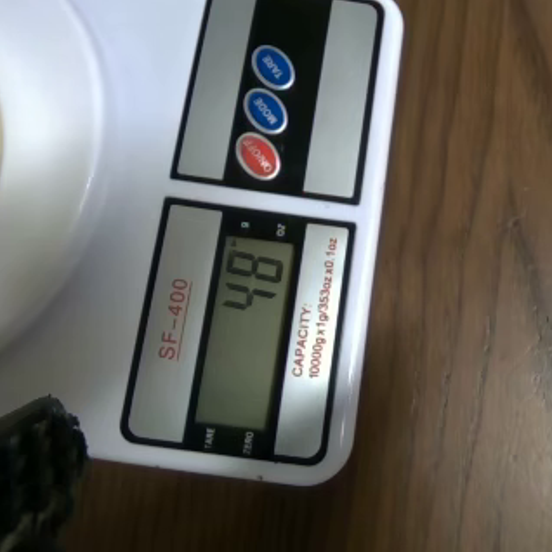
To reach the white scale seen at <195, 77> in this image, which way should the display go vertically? up
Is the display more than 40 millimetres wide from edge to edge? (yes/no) no
